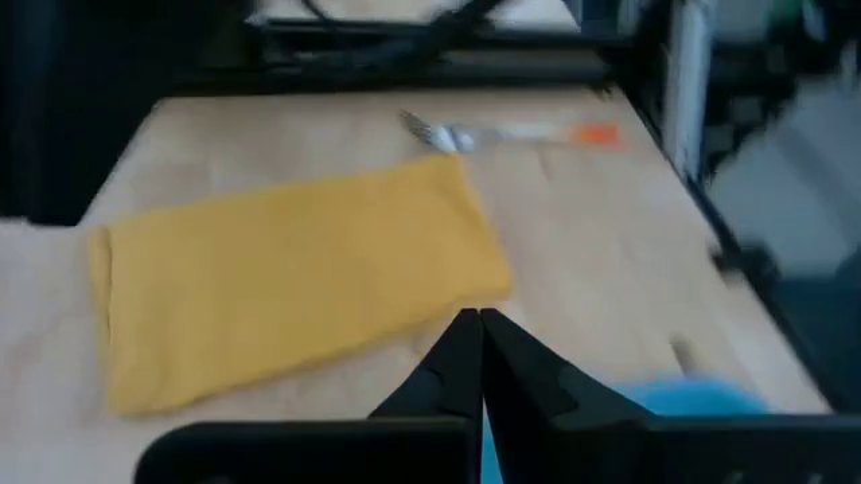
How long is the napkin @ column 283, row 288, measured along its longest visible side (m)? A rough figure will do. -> 0.22 m.
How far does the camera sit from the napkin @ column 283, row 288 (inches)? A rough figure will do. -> 9 in.
